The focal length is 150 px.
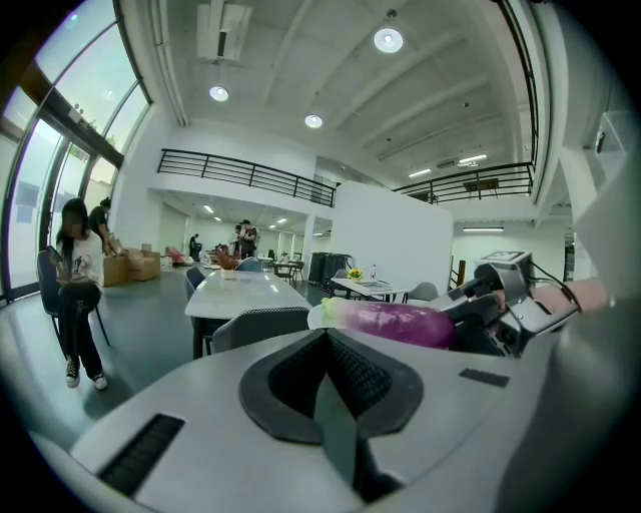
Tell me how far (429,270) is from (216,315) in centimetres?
317.6

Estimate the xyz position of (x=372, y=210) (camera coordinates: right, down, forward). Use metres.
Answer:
(1.346, -1.216, 3.953)

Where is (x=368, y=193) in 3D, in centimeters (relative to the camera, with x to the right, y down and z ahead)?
(131.0, -178.4, 412.5)

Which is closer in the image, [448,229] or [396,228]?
[448,229]

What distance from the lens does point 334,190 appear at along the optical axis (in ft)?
18.913

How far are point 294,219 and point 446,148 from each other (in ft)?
24.241

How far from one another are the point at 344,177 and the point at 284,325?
8.080 metres

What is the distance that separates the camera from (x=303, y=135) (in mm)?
4838

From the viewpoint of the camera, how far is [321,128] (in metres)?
5.103

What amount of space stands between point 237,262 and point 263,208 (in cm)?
436.3

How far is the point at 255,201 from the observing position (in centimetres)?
435.4

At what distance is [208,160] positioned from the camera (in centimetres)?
360.4

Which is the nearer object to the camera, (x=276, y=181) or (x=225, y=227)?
(x=276, y=181)

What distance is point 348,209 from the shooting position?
190.39 inches

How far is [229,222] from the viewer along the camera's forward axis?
7.424 meters

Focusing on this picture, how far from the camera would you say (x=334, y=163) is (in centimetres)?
637.7

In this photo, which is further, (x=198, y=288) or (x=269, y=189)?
(x=269, y=189)
